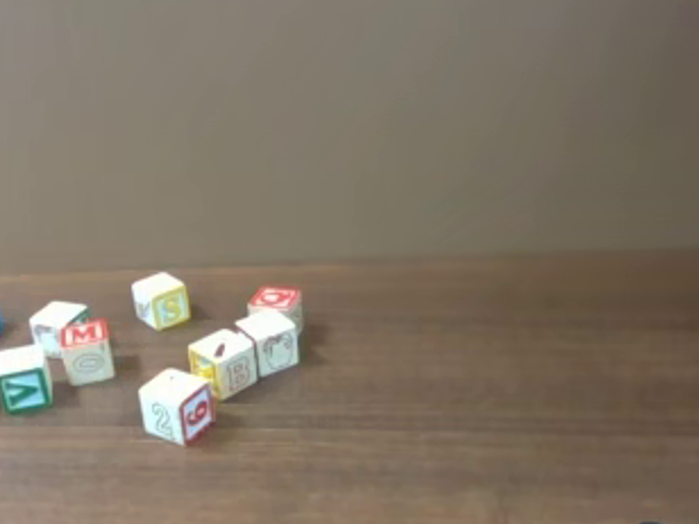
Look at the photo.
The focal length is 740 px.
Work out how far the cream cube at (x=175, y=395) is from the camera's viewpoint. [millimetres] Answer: approx. 415 millimetres
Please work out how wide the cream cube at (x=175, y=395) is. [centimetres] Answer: approx. 4.6 centimetres
